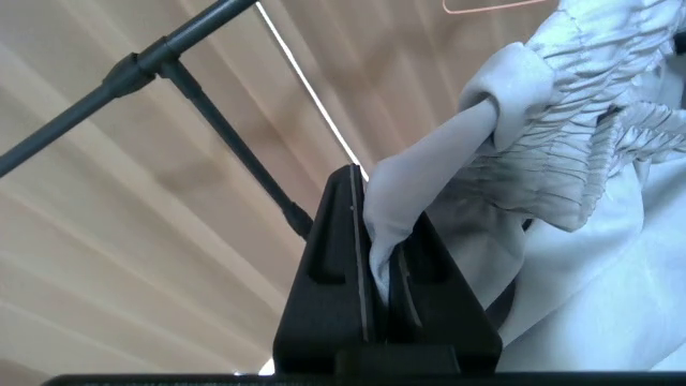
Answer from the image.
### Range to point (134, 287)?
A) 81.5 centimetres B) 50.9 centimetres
A) 81.5 centimetres

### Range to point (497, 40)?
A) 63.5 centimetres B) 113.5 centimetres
A) 63.5 centimetres

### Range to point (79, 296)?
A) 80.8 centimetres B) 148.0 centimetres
A) 80.8 centimetres

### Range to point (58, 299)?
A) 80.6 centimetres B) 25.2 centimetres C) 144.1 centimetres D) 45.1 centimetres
A) 80.6 centimetres

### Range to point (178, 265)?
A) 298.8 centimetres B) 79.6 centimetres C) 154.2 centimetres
B) 79.6 centimetres

